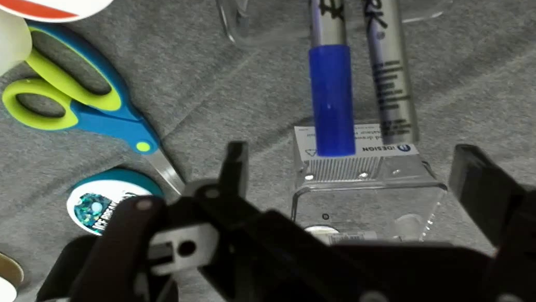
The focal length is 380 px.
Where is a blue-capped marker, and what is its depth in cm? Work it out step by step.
Location: (329, 51)
Opposite edges: (311, 43), (345, 41)
Size in pixels = sqrt((345 - 311)**2 + (43 - 41)**2) = 34 px
Real size ~ 1.4 cm
Distance from the camera = focal length * real size / size in pixels = 380 * 1.4 / 34 = 15.6 cm
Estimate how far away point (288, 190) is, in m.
0.362
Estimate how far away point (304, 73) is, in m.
0.278
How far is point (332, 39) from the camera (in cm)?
15.7
